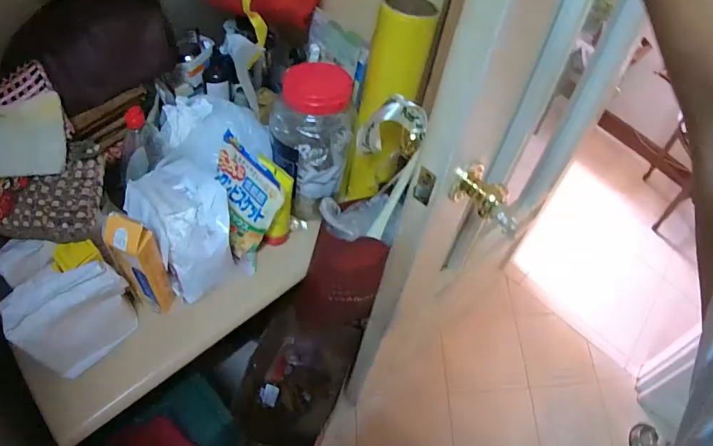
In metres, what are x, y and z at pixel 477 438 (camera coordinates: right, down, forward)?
(0.399, 0.747, 1.334)

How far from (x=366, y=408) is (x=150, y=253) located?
1019mm

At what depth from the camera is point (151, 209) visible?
0.580 meters

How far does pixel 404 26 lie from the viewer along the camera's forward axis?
57.0cm

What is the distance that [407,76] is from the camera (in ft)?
2.047

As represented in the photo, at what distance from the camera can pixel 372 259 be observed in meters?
0.724

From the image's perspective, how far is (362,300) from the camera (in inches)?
32.53

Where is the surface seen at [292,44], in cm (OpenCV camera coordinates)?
(-13.6, -35.9, 83.3)

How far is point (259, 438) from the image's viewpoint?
3.915 ft

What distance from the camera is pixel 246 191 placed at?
0.681 metres

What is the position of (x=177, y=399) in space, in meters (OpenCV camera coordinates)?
(-0.398, 0.386, 0.849)

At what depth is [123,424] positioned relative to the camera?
2.440ft

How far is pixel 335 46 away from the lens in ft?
2.387

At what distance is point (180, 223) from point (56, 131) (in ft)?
0.885
